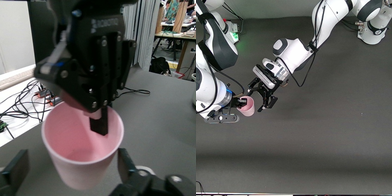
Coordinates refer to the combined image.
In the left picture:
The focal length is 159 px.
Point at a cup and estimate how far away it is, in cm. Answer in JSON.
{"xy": [82, 153], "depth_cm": 22.7}
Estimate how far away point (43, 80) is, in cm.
12.8
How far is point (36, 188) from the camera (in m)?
0.420
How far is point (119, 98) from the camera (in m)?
0.797
